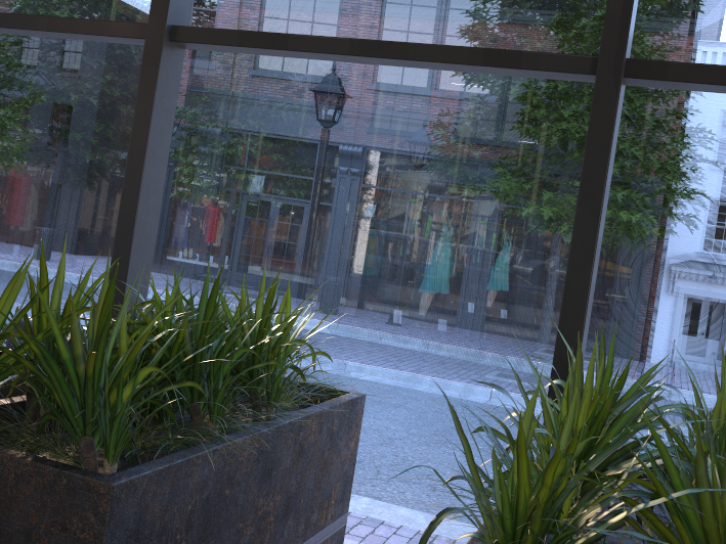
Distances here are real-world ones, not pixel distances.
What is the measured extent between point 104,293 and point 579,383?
1.32 metres

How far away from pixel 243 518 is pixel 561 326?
1.47 meters

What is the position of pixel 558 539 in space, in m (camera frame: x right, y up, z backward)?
(0.39, -0.53, -1.84)

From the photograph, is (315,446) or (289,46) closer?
(315,446)

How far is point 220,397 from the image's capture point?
107 inches

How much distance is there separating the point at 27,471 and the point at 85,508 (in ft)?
0.60

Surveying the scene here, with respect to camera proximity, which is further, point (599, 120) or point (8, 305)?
point (599, 120)

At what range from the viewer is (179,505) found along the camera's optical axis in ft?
7.94

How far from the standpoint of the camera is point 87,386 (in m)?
2.17

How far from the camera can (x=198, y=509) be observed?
2524 mm

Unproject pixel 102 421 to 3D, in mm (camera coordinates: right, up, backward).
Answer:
(-617, -355, -2159)

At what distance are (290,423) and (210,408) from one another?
0.39m

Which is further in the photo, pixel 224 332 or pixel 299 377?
pixel 299 377

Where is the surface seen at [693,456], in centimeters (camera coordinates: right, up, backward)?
(84, -47, -236)

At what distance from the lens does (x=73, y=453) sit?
2385 mm

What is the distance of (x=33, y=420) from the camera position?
2.65 meters

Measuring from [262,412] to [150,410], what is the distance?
1.27 feet

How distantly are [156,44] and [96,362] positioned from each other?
2.41 meters

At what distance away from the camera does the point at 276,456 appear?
3003mm

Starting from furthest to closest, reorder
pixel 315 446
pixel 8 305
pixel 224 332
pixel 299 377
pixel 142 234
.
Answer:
pixel 142 234 > pixel 299 377 > pixel 315 446 > pixel 224 332 > pixel 8 305

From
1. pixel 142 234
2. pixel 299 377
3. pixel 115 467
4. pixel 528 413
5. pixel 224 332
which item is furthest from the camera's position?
pixel 142 234

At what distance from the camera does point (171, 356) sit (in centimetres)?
270

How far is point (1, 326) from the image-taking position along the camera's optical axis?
2.45 meters
